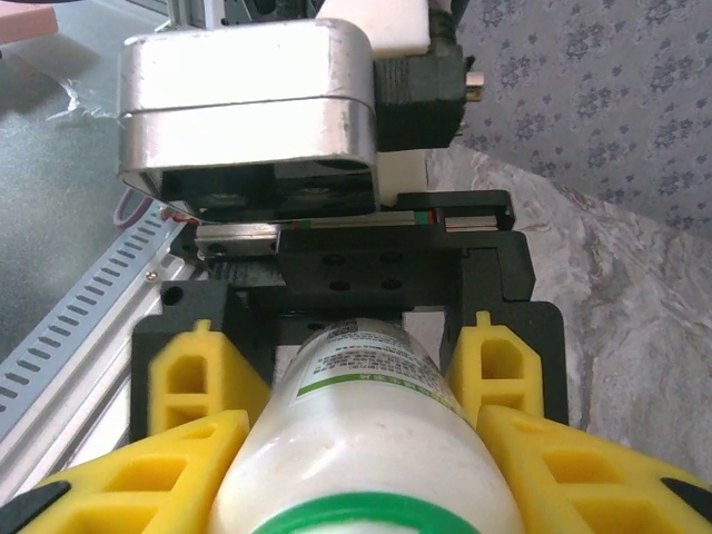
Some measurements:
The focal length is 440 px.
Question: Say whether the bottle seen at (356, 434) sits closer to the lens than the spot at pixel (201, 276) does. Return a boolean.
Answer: True

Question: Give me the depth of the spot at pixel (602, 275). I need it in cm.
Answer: That's 52.9 cm.

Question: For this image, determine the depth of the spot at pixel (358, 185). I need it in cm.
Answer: Depth: 8.1 cm.

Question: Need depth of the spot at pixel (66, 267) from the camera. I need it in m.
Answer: That's 0.387 m.

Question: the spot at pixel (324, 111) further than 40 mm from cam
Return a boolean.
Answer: True

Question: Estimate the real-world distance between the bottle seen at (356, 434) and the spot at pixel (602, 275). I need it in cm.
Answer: About 55.5 cm apart.

